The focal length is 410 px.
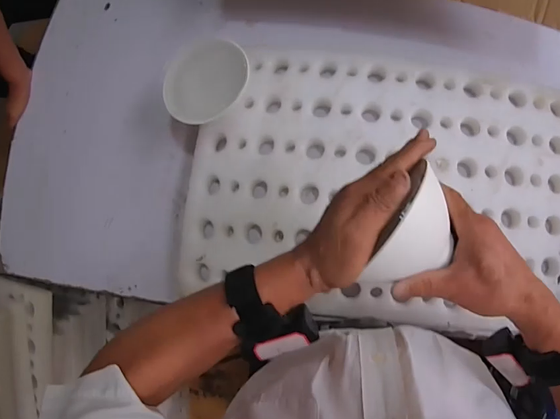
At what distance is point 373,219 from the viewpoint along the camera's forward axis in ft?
0.89

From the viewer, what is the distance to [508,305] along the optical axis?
0.27 meters

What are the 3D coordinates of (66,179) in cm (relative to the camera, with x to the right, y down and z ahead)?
(-38.7, -6.5, 65.7)

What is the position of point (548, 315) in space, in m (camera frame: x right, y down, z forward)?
(0.208, 0.081, 0.260)

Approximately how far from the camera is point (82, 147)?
654mm

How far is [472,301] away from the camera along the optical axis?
28.2cm

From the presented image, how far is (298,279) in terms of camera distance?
0.29 m

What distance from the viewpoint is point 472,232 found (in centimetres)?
28.6

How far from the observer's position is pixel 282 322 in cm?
34.4

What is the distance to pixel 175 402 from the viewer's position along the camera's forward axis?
118.1 cm

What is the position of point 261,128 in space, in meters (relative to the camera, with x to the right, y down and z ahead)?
(-0.029, -0.113, 0.568)

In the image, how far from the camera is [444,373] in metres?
0.30

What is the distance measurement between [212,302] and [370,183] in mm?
149
